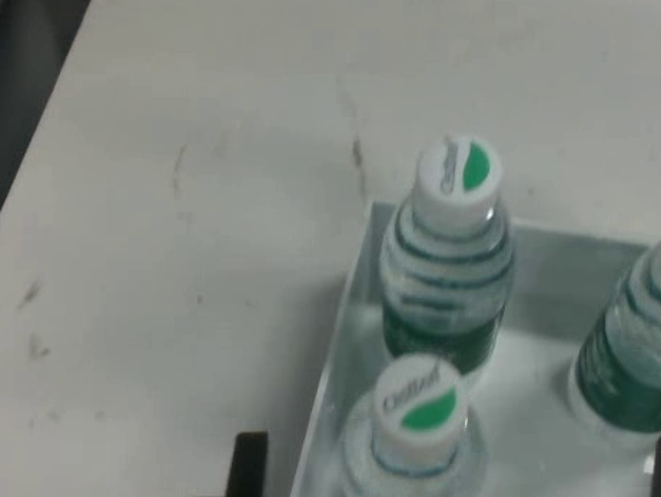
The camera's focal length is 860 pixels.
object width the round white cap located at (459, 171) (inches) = 1.2
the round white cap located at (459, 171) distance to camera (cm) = 32.5
